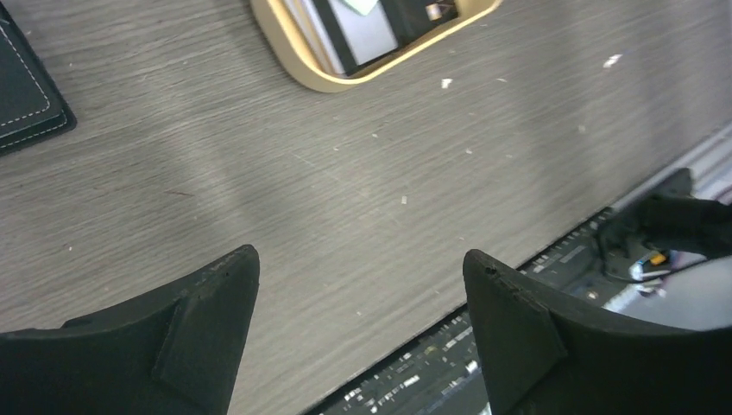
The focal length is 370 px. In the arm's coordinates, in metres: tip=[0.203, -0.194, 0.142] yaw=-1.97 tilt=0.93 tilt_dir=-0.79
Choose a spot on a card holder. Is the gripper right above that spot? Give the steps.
Card holder: pixel (36, 116)
Going straight down, the gripper lands at: (280, 228)
Error right in the picture ≈ -0.126 m
Error up in the picture ≈ 0.063 m
Picture right, in the arm's axes = (cos(yaw), sin(yaw)) = (cos(-1.97), sin(-1.97)) = (-0.389, -0.921)
Picture up, in the arm's axes = (-sin(yaw), cos(yaw)) = (0.921, -0.389)
Move = error right × picture right + error up × picture up = -0.126 × (-0.389, -0.921) + 0.063 × (0.921, -0.389) = (0.107, 0.092) m
New position = tip + move = (0.203, -0.194) + (0.107, 0.092) = (0.310, -0.102) m
Distance to move = √(0.107² + 0.092²) = 0.141 m
Lined up (within 0.02 m)? 0.141 ≥ 0.02, so no
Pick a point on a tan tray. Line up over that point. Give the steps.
Tan tray: pixel (280, 29)
Going straight down, the gripper lands at: (280, 228)
Error right in the picture ≈ -0.010 m
Error up in the picture ≈ 0.118 m
Picture right, in the arm's axes = (cos(yaw), sin(yaw)) = (cos(-1.97), sin(-1.97)) = (-0.389, -0.921)
Picture up, in the arm's axes = (-sin(yaw), cos(yaw)) = (0.921, -0.389)
Move = error right × picture right + error up × picture up = -0.010 × (-0.389, -0.921) + 0.118 × (0.921, -0.389) = (0.113, -0.037) m
New position = tip + move = (0.203, -0.194) + (0.113, -0.037) = (0.316, -0.231) m
Distance to move = √(0.113² + (-0.037)²) = 0.119 m
Lined up before the move (within 0.02 m)? 0.119 ≥ 0.02, so no
